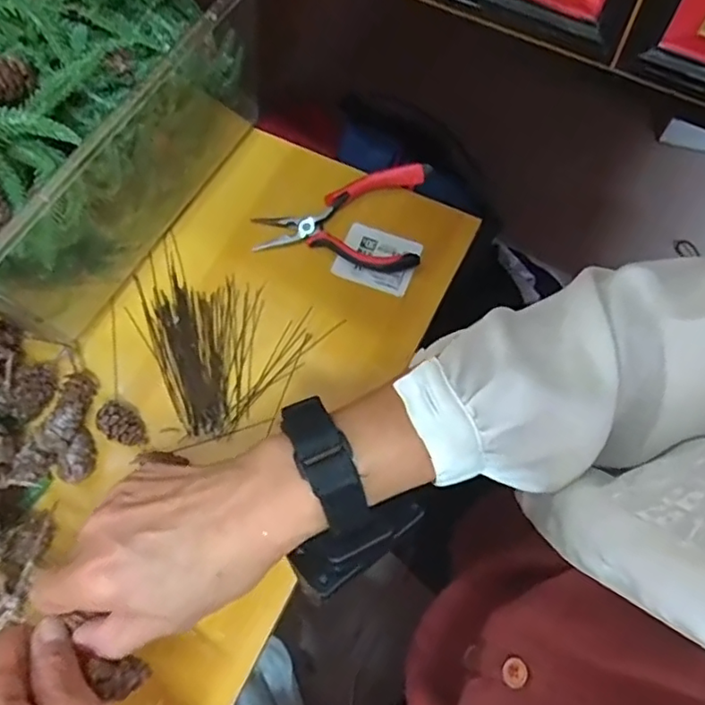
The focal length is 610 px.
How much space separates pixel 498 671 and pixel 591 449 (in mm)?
117

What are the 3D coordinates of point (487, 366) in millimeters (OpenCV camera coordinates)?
(63, 6, 281)

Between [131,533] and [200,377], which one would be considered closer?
[131,533]

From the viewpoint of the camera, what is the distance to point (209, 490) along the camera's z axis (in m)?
0.28

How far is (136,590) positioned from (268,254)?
0.27 meters

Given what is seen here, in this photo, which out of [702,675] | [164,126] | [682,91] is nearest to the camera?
[702,675]

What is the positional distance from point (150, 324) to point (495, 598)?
0.989 ft

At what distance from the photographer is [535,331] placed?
0.29 m

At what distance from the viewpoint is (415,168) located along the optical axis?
0.47 metres

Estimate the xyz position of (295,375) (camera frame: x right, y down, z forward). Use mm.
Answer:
(-41, 16, 435)

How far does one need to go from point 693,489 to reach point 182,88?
37.7cm

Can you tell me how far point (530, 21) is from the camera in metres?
0.35

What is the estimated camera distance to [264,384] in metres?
0.43

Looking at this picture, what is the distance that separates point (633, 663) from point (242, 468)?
0.18 m

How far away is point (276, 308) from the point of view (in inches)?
17.64

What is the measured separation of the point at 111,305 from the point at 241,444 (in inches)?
5.96

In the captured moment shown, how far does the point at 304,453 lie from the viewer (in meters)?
0.28

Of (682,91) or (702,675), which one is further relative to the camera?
(682,91)

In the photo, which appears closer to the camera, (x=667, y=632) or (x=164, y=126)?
(x=667, y=632)

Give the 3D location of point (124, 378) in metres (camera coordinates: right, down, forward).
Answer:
(-0.164, 0.019, 0.436)

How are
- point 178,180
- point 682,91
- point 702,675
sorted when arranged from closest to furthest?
point 702,675 → point 682,91 → point 178,180

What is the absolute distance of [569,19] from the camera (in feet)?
1.10

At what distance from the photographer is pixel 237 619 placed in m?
0.37
